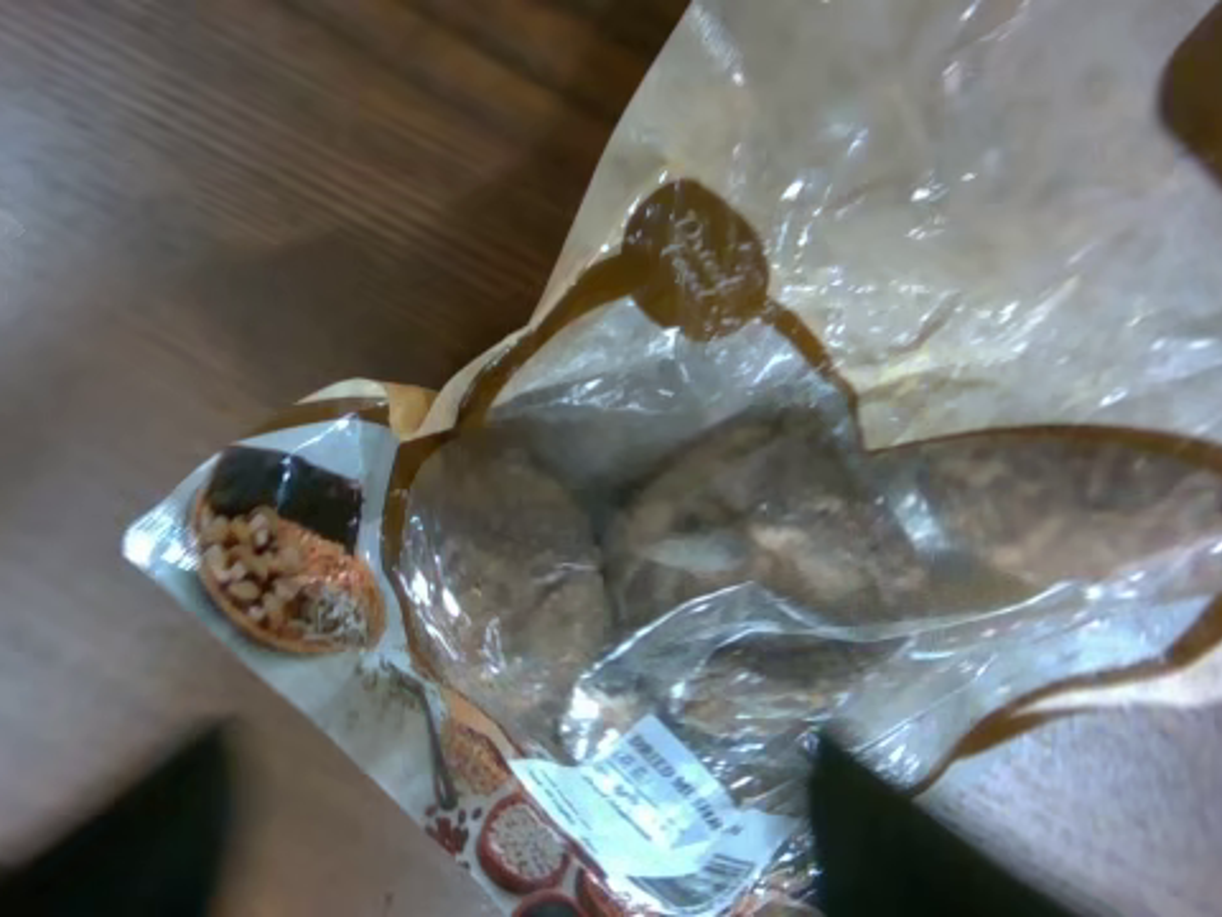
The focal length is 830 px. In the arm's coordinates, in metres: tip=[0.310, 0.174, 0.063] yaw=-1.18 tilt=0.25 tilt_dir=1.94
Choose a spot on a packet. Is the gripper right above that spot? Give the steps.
Packet: pixel (874, 482)
Spot straight below the gripper: (577, 576)
Error right in the picture: about 0.043 m
Error up in the picture: about 0.016 m
Picture right, in the arm's axes = (cos(yaw), sin(yaw)) = (cos(-1.18), sin(-1.18)) = (0.381, -0.925)
Picture up, in the arm's axes = (-sin(yaw), cos(yaw)) = (0.925, 0.381)
Move = error right * picture right + error up * picture up = 0.043 * (0.381, -0.925) + 0.016 * (0.925, 0.381) = (0.031, -0.034) m
Target = tip + move = (0.310, 0.174) + (0.031, -0.034) = (0.341, 0.140) m
Length of the move = sqrt(0.031^2 + (-0.034)^2) = 0.046 m
Lined up (within 0.02 m)? 0.046 >= 0.02, so no
